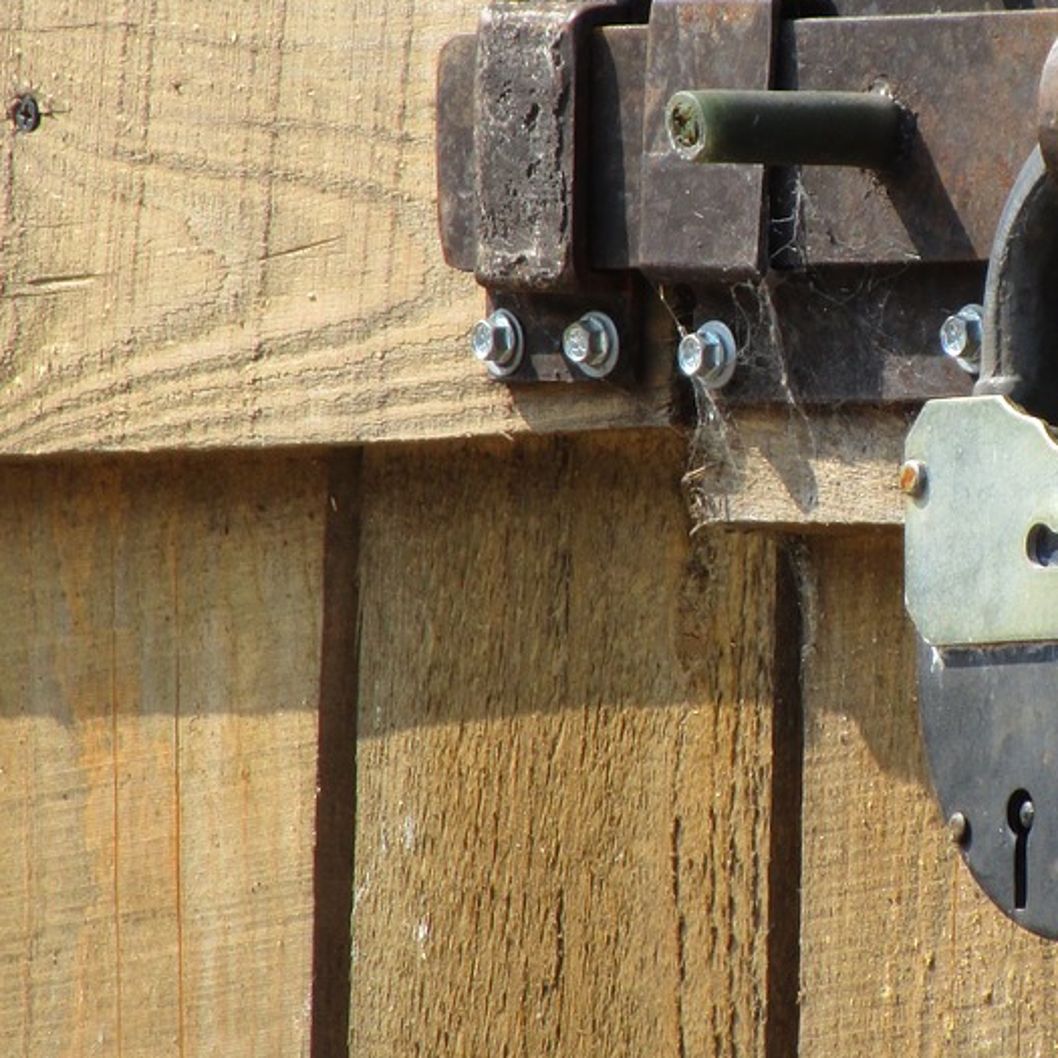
**open gripper how much for the bolt handle? Reply in plain English.**
The physical width of the bolt handle comes out to 1.3 centimeters.

**If I'm looking through this camera, how far away is the metal gate latch? Reply in plain English.**
The depth at the metal gate latch is 65.7 centimeters.

**I want to know how far the bolt handle is from the camera. Reply in plain English.**
The estimated depth of the bolt handle from the camera is 64.7 centimeters.

